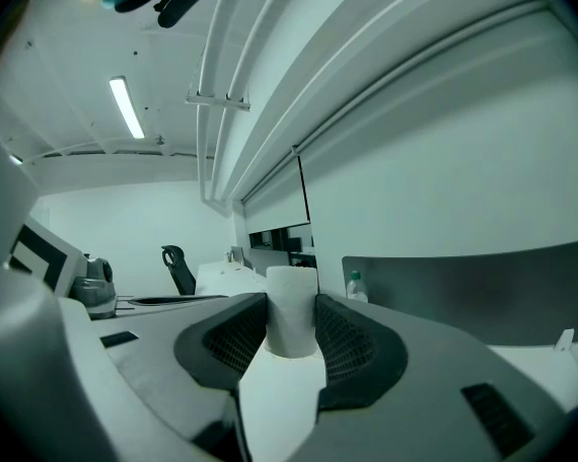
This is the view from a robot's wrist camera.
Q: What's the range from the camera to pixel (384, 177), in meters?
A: about 0.606m
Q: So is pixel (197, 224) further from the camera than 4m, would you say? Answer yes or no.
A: no
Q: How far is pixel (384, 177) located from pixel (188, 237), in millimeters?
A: about 3414mm
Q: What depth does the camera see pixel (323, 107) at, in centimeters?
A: about 71.0cm
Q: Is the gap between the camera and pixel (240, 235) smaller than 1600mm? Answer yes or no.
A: no
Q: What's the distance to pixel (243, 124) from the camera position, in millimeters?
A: about 1211mm
